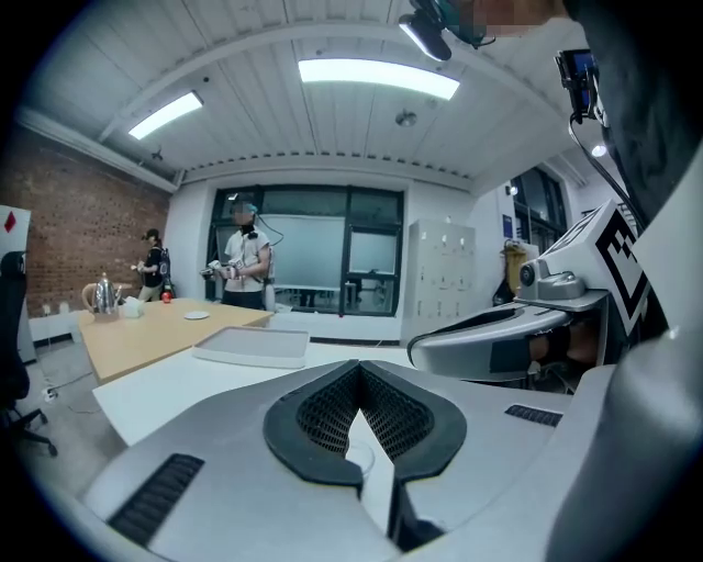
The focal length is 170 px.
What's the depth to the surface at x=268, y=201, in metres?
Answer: 2.70 metres, roughly.
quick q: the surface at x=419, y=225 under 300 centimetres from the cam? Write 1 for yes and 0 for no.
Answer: 1
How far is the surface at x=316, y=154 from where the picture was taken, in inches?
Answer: 87 inches, roughly.
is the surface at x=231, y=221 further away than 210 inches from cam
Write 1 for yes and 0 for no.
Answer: 0
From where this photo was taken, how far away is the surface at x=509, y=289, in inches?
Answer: Roughly 84 inches from the viewpoint.
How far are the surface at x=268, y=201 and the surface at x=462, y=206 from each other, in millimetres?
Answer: The distance is about 3517 millimetres.
